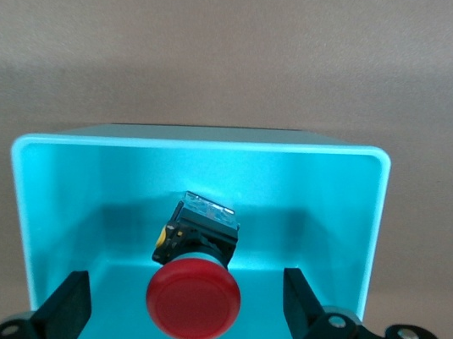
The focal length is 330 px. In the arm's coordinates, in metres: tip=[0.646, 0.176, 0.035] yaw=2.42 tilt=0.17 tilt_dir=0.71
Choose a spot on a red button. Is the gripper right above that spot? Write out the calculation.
Red button: pixel (193, 302)
Where the gripper would land: (188, 277)
Gap right in the image ≈ 0.005 m
Gap up in the image ≈ 0.014 m, ignoring height (the point only appears below the landing spot because of the viewpoint)
Image right, in the arm's axes = (cos(yaw), sin(yaw)) = (cos(2.42), sin(2.42)) = (-0.751, 0.661)
Image up, in the arm's axes = (-sin(yaw), cos(yaw)) = (-0.661, -0.751)
Move = gap right × image right + gap up × image up = 0.005 × (-0.751, 0.661) + 0.014 × (-0.661, -0.751) = (-0.013, -0.007) m
Target = tip + move = (0.646, 0.176) + (-0.013, -0.007) = (0.633, 0.169) m
Length of the move = √((-0.013)² + (-0.007)²) = 0.015 m
Lined up (within 0.02 m)? 0.015 < 0.02, so yes
